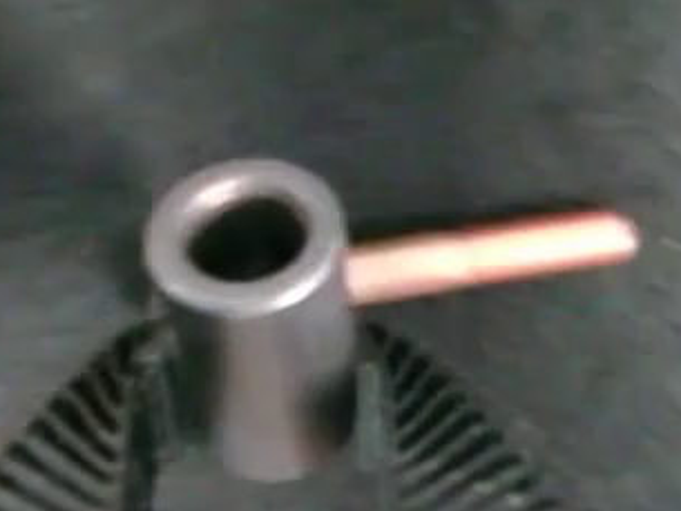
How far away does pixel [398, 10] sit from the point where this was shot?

138 mm

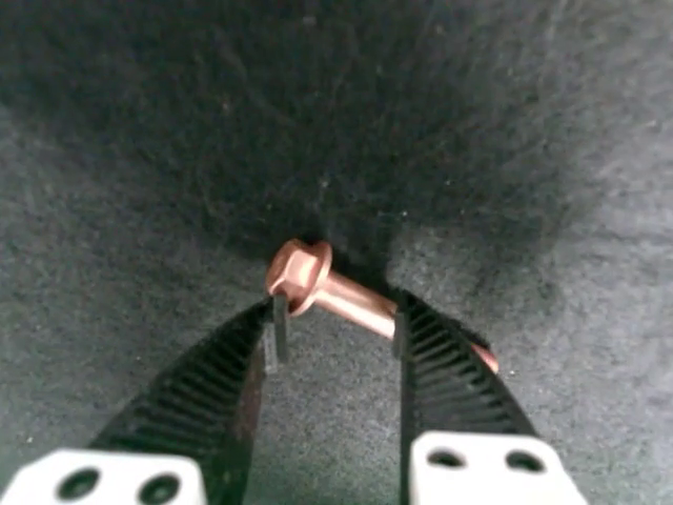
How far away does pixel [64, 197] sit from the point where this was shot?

128 mm

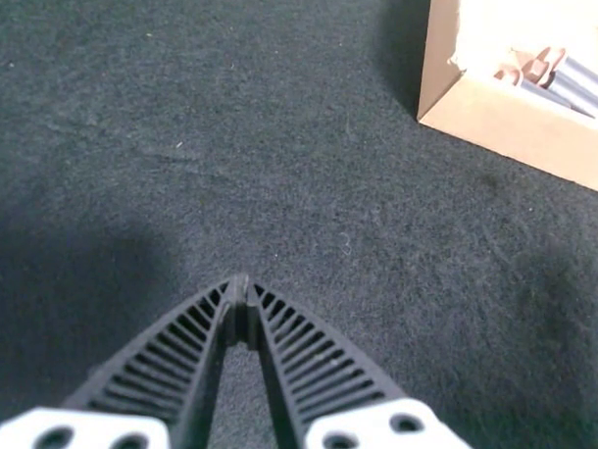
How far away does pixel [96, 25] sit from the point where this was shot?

183 mm

